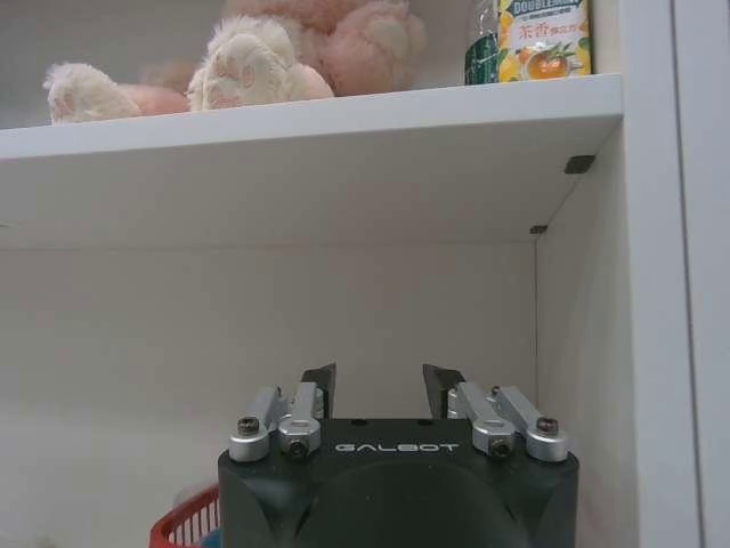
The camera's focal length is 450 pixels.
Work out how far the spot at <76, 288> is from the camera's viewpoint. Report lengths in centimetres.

51.0 centimetres

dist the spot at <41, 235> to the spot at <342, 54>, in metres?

0.352 metres

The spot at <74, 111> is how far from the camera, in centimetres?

28.2 centimetres

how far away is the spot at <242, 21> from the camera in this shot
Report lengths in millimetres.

237 millimetres

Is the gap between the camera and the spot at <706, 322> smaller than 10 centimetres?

nope

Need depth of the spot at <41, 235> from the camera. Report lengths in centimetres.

44.6 centimetres

